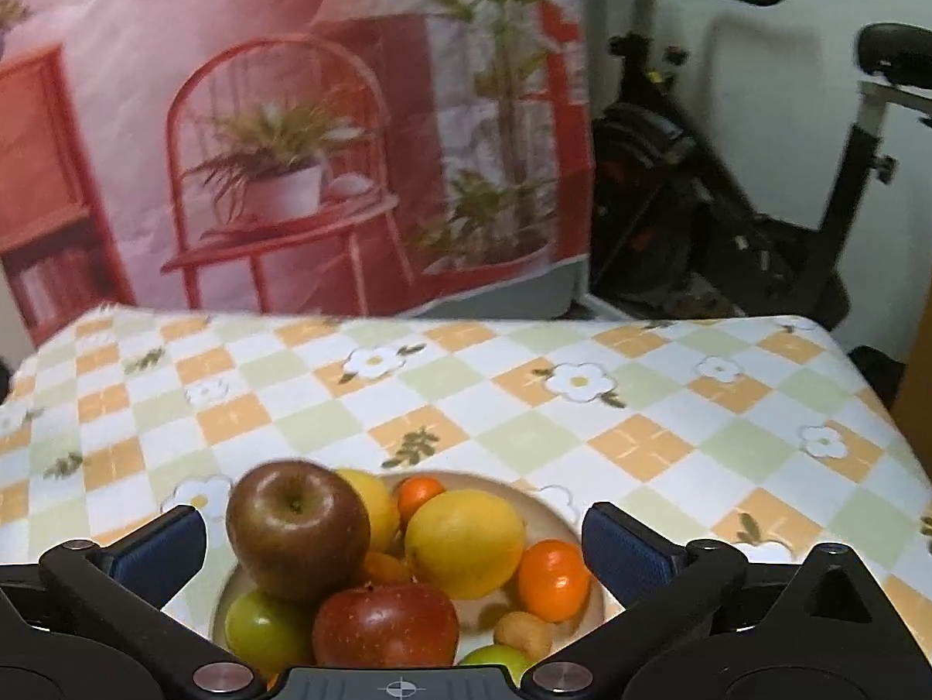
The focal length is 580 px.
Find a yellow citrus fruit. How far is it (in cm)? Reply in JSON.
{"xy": [466, 539], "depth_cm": 26.0}
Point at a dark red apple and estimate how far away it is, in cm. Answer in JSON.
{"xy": [397, 626], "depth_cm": 19.8}
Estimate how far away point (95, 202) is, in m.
0.84
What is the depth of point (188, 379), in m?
0.54
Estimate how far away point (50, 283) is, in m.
0.86
